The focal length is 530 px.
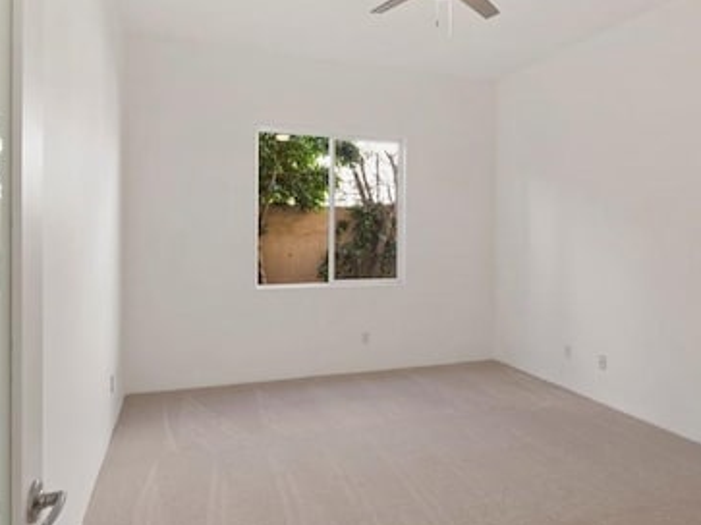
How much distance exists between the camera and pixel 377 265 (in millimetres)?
5216

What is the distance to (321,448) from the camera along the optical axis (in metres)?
3.34

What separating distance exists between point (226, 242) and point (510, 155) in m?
2.82

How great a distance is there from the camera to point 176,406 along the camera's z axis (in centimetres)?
410

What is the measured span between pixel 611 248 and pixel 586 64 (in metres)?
1.49

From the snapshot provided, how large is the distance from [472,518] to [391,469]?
604 millimetres

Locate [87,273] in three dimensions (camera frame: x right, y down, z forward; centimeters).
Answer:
(-122, 4, 255)

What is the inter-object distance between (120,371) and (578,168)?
154 inches

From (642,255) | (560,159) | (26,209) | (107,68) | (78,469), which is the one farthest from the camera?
(560,159)

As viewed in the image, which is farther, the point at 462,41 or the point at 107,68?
the point at 462,41

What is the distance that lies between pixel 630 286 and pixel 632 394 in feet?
2.53

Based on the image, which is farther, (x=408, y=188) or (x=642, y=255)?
(x=408, y=188)

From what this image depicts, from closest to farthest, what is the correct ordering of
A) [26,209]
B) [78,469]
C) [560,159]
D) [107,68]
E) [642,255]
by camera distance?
1. [26,209]
2. [78,469]
3. [107,68]
4. [642,255]
5. [560,159]

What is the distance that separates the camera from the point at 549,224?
454cm

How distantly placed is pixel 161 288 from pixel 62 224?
2494mm

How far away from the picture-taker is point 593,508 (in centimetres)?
260

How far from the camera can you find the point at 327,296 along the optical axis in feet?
15.9

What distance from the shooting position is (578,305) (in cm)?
427

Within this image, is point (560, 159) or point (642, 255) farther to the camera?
point (560, 159)

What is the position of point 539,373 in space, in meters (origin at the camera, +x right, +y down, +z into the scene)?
(1.70, 0.97, 4.74)

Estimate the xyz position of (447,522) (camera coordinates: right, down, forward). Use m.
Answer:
(0.45, 1.17, 2.53)

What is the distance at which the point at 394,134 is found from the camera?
16.2 feet

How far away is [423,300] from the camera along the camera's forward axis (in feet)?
16.9
